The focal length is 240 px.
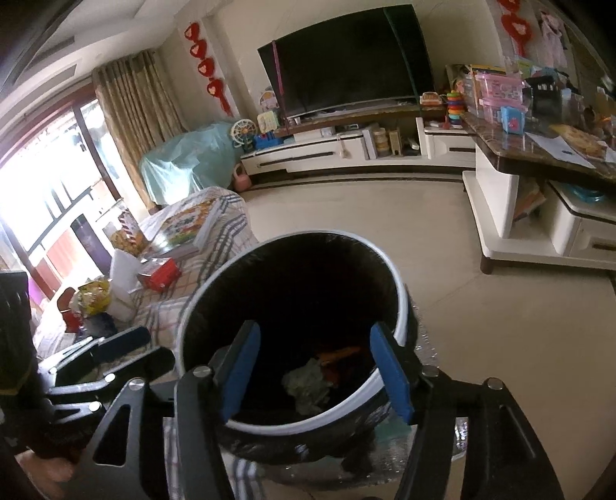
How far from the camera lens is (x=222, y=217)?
46.3 cm

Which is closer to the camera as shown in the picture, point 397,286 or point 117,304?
point 397,286

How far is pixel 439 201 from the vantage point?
1.102 meters

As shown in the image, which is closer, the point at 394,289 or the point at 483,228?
the point at 394,289

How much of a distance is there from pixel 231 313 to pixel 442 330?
623 millimetres

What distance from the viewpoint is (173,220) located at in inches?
18.23

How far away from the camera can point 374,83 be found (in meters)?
1.157

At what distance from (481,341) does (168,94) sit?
3404 mm

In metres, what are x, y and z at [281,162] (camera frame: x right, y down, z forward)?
(-0.249, -0.816, 1.753)

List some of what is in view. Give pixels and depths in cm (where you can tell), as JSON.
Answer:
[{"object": "round bin", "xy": [400, 308], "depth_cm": 14.8}, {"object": "TV stand", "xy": [347, 154], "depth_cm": 147.9}, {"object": "crumpled paper wad", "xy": [308, 385]}, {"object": "cluttered side table", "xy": [537, 149]}, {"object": "orange snack wrapper", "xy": [339, 354], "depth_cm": 28.8}]

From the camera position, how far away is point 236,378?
0.265 ft

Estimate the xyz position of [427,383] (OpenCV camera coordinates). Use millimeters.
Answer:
(40, 41, 68)

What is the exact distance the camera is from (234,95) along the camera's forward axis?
1727 mm

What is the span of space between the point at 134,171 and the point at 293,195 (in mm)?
1772

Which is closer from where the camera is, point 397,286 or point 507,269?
point 397,286

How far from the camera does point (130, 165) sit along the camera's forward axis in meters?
1.749

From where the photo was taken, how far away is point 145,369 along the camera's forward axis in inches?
4.30

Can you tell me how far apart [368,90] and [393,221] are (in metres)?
0.940
